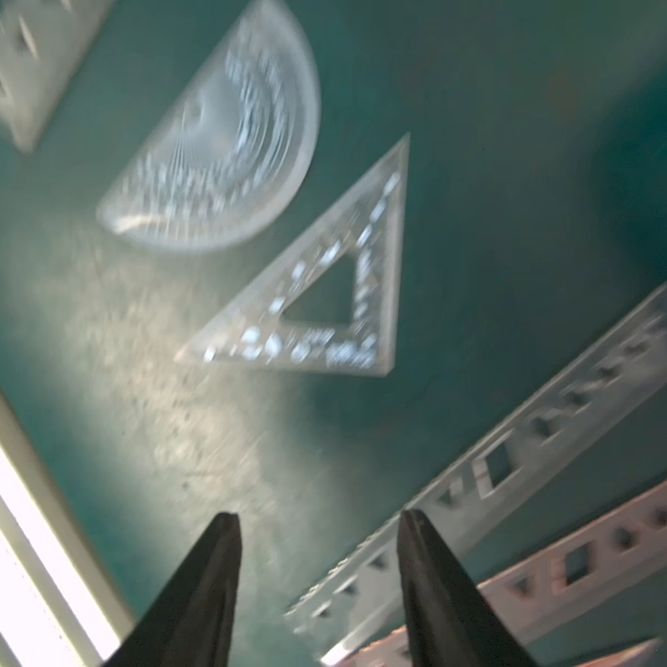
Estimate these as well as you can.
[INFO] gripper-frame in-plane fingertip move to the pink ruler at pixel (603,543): 5.2 inches to the right, 2.8 inches down.
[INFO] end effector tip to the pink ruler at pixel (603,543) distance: 6.2 inches.
